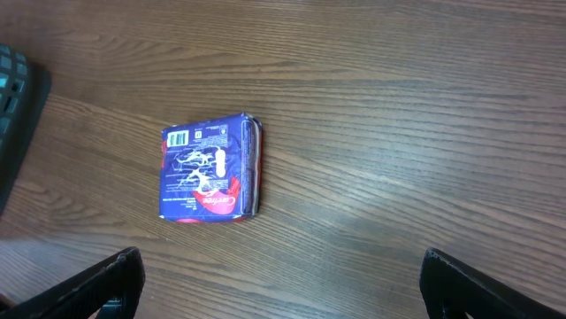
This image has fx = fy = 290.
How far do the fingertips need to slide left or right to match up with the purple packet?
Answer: 8.5 centimeters to the left
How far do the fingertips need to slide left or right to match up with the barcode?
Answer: 13.0 centimeters to the left
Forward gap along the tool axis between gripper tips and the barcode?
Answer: 26.5 centimeters
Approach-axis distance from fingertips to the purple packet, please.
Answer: 21.9 centimeters
